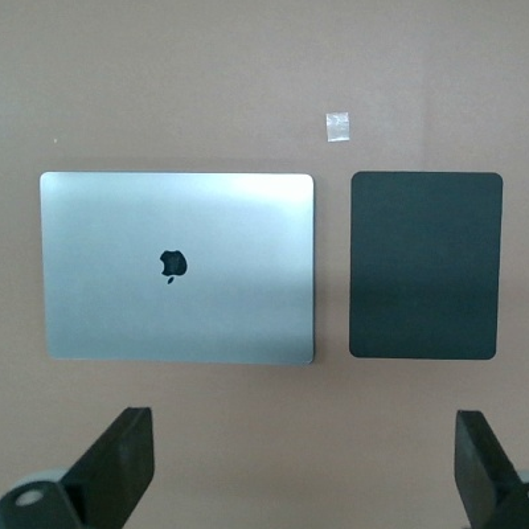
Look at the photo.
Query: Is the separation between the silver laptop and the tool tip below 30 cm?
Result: no
